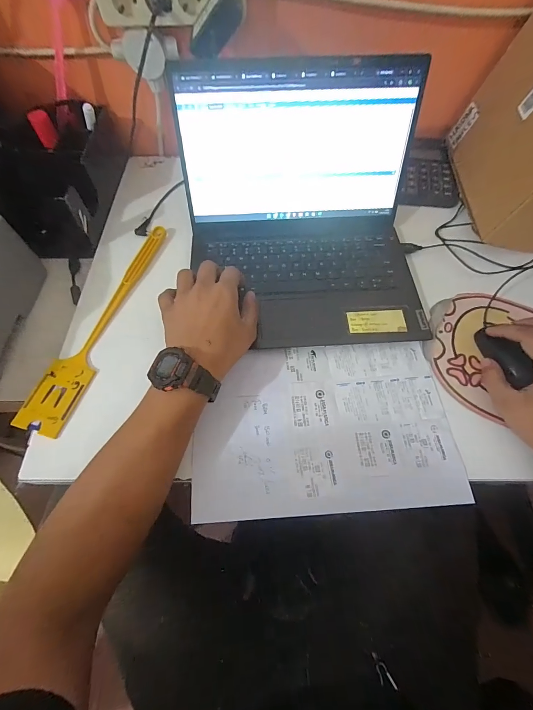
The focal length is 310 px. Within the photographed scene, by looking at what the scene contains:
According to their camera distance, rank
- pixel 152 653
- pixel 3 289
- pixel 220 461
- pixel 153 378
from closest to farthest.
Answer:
pixel 153 378
pixel 220 461
pixel 3 289
pixel 152 653

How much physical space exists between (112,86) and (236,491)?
67.7cm

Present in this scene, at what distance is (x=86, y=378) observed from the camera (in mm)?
395

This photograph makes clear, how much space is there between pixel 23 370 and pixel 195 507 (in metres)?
0.325

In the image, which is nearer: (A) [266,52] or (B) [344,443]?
(B) [344,443]

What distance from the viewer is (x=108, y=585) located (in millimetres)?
284

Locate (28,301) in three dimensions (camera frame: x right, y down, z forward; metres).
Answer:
(-0.343, -0.077, 0.454)

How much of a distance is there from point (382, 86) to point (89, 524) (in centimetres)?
58.3

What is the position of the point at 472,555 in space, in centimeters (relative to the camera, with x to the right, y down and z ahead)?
(34.7, 33.8, 53.0)

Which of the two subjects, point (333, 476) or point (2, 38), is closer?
point (333, 476)

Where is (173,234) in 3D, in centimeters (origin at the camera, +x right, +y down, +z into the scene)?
(-15.1, -19.6, 51.3)

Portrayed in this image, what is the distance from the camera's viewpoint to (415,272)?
0.477 m

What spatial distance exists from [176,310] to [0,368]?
26.9cm

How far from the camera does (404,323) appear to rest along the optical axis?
1.366 feet

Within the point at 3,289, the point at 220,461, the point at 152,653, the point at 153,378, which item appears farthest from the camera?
the point at 152,653

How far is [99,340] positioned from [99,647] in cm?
55.6

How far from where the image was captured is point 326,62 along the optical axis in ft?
1.235

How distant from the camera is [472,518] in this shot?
560mm

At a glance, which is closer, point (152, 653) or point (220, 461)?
point (220, 461)

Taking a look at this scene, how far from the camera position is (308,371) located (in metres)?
0.402

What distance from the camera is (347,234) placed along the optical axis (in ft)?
1.619

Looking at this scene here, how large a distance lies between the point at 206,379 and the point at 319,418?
0.473ft

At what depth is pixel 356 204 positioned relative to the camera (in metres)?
0.485
